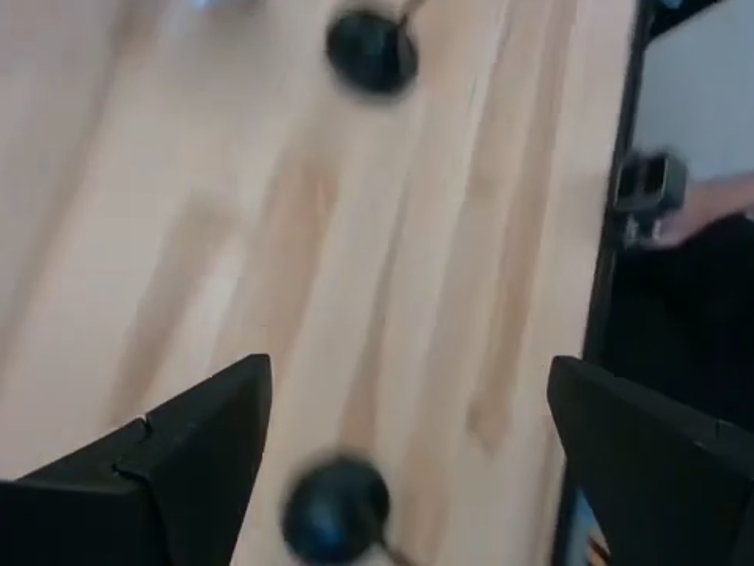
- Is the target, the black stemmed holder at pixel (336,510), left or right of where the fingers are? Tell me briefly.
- Left, as far as I can tell.
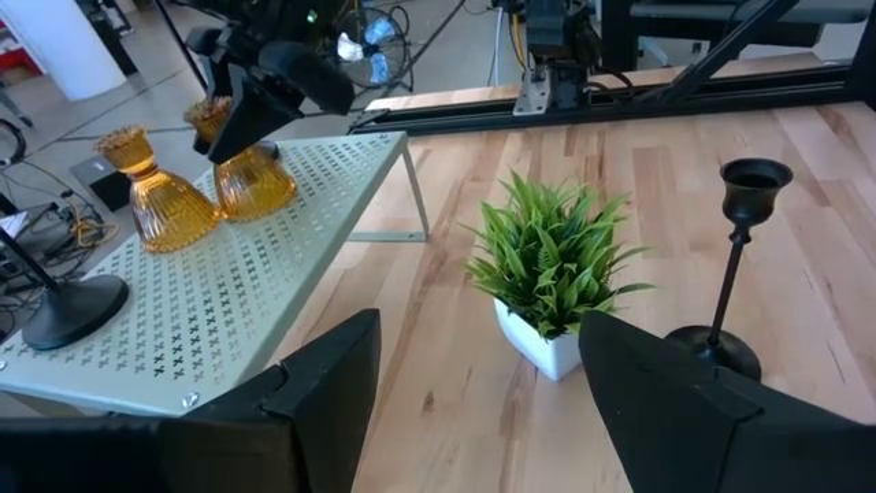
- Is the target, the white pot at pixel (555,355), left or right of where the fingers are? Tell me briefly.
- Right, as far as I can tell.
